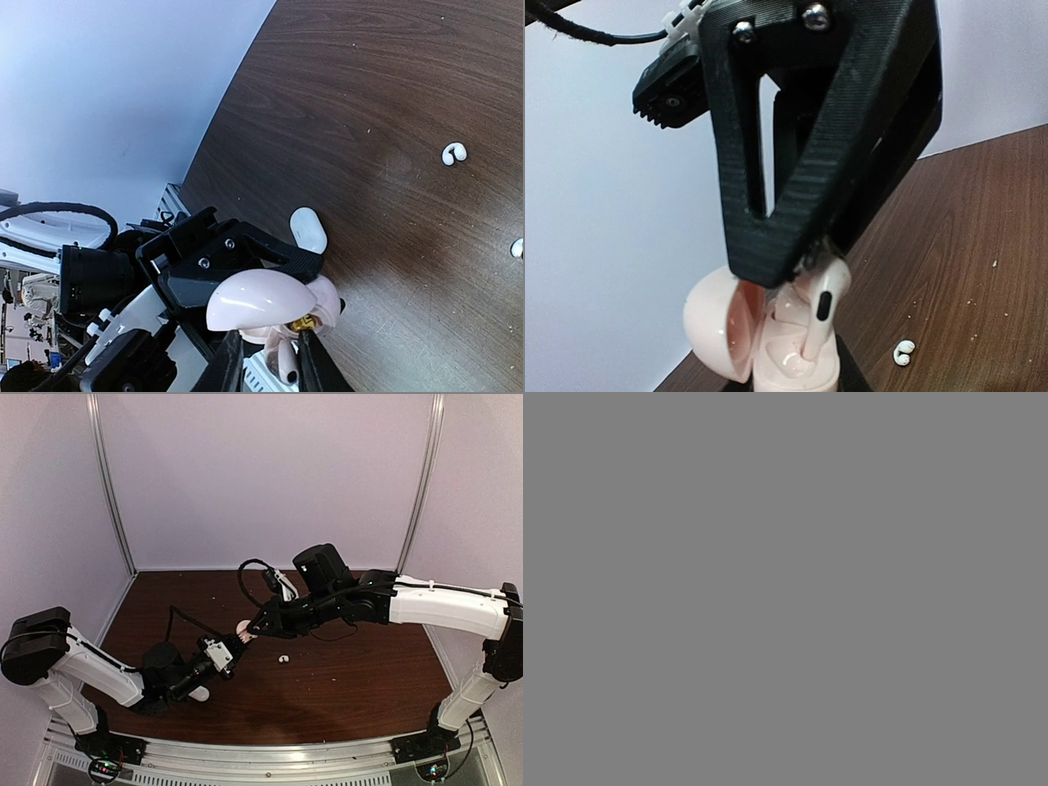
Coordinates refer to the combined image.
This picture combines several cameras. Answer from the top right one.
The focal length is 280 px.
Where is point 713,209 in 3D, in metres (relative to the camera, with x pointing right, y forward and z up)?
(-0.194, 0.648, -0.012)

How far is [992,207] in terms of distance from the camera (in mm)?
342

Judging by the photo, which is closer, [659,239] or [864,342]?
[864,342]

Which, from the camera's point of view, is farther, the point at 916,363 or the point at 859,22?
the point at 916,363

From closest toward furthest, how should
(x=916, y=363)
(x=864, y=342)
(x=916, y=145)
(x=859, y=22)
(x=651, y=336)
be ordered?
1. (x=859, y=22)
2. (x=916, y=145)
3. (x=916, y=363)
4. (x=864, y=342)
5. (x=651, y=336)

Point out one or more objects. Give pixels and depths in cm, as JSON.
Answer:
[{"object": "white earbud", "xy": [823, 298], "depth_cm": 6.5}, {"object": "pale pink charging case", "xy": [778, 363], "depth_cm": 6.3}]

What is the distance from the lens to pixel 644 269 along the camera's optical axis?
1.737 feet

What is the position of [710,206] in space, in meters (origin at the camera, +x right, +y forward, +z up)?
(-0.200, 0.645, -0.006)

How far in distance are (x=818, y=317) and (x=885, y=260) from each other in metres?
0.386

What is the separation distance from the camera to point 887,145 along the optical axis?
3.20 inches

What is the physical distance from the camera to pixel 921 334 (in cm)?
26.3

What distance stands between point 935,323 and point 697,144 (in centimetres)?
62.5

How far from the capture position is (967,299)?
258 millimetres

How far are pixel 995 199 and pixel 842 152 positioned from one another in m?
0.427

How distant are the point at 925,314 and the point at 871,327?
0.073 meters

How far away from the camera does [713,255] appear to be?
0.628m

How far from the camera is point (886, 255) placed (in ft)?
1.404

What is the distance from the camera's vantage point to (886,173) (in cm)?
8.1
